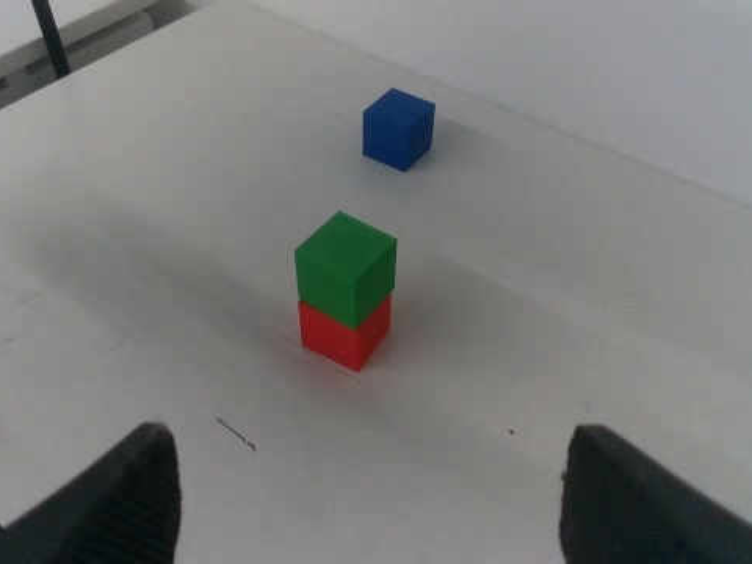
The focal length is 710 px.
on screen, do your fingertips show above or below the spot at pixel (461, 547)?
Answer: above
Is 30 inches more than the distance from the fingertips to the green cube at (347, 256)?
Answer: yes
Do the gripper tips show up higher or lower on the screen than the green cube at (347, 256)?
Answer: lower
